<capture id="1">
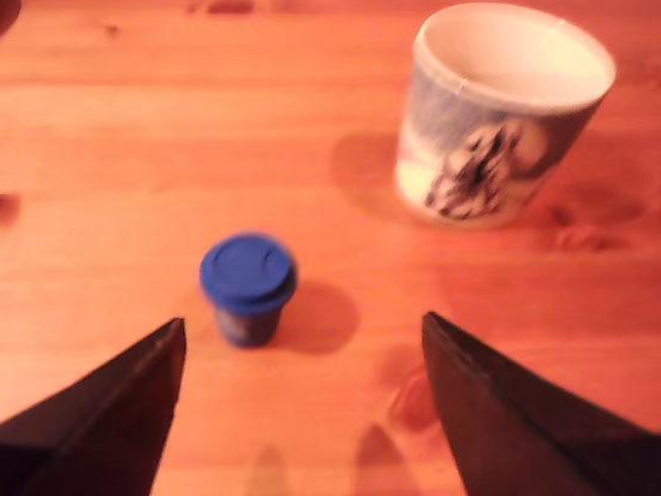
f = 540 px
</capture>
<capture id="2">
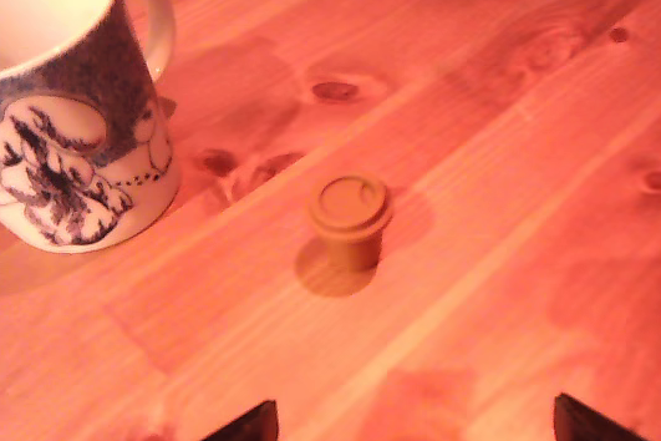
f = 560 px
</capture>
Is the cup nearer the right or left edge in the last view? Left.
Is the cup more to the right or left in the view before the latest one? Right.
